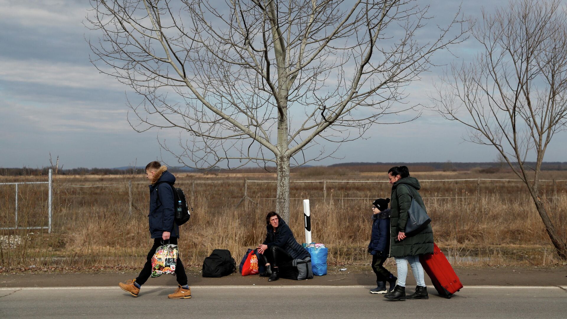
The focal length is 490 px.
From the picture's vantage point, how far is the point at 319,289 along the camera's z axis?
24.0 ft

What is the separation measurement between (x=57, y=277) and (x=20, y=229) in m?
1.53

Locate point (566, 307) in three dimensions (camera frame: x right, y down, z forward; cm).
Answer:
(357, 186, 612)

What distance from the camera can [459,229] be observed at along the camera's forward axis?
48.5ft

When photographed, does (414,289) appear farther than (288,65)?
No

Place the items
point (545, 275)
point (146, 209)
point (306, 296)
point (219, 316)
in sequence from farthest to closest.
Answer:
point (146, 209) > point (545, 275) > point (306, 296) > point (219, 316)

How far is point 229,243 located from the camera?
10242 millimetres

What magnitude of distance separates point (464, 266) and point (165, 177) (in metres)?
6.00

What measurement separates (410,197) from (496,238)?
8949 millimetres

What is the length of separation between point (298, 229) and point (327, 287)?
4.68m

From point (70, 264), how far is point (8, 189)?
189 cm

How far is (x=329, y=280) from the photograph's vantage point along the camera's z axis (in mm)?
7953

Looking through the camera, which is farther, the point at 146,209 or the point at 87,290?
the point at 146,209

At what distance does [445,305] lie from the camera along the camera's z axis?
6242 mm

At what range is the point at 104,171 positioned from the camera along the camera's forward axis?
228 feet

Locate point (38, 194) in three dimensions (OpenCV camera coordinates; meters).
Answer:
(-4.77, 0.69, 9.46)

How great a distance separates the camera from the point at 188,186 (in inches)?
1554

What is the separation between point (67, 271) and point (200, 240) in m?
3.96

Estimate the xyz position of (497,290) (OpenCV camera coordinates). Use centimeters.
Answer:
(314, 192, 713)

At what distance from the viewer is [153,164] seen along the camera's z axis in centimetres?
663

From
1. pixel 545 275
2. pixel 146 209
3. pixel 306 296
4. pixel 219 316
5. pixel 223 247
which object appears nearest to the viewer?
pixel 219 316

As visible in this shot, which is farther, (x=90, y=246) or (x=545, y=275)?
(x=90, y=246)

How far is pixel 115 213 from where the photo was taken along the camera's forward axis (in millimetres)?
13477
